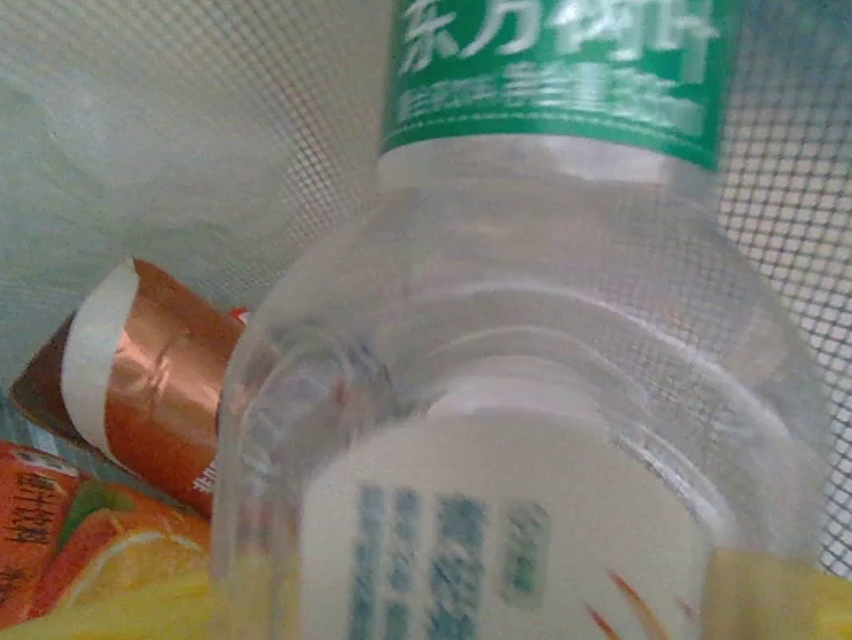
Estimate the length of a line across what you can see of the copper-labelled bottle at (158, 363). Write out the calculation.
Real span ≈ 5.5 cm
Endpoints: (106, 459), (197, 294)
Span in the image = √((197 - 106)² + (459 - 294)²) = 188 px
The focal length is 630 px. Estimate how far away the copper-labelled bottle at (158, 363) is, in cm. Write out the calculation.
Depth = focal length × real span / span in the image = 630 × 5.5 / 188 = 18.4 cm
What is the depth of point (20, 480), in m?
0.140
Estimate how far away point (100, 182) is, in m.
0.161
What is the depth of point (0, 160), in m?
0.140
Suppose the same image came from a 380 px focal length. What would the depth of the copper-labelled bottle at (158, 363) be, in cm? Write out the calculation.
Depth = focal length × real span / span in the image = 380 × 5.5 / 188 = 11.1 cm
